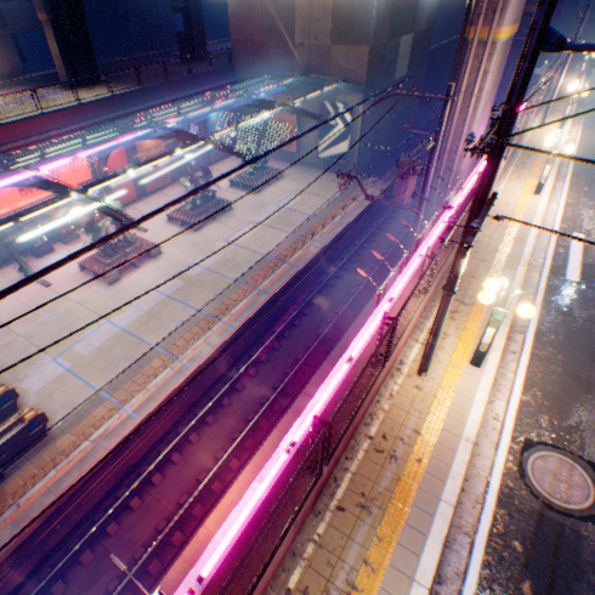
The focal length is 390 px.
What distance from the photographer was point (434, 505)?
664 centimetres

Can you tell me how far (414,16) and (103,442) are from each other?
3780 cm

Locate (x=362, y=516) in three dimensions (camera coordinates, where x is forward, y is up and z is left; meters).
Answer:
(6.44, -3.62, -1.05)

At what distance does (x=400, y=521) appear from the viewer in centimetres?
641

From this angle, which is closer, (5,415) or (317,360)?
(5,415)

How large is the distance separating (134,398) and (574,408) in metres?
14.2

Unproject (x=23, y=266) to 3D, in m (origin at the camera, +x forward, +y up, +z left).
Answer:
(21.15, 1.77, 15.64)

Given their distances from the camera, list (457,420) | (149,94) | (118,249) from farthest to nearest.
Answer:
(149,94) > (118,249) > (457,420)

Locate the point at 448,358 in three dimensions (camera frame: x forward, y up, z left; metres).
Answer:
(9.23, -1.42, -3.46)

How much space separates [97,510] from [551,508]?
13452mm

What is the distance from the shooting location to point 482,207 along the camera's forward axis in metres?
6.24

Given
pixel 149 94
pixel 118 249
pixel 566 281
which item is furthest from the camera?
pixel 149 94

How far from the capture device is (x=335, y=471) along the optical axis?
698 centimetres

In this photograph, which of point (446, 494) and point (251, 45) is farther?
point (251, 45)

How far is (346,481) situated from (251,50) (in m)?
34.5

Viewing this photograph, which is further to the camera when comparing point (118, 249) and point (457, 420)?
point (118, 249)

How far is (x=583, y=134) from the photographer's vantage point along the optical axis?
22.9 m

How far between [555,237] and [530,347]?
6.19 m

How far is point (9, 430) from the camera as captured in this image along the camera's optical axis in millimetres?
12598

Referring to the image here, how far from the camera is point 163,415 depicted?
1539 cm

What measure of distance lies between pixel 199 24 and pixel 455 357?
145 ft

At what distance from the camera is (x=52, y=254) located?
2325cm

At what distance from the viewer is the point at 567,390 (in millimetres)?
8885
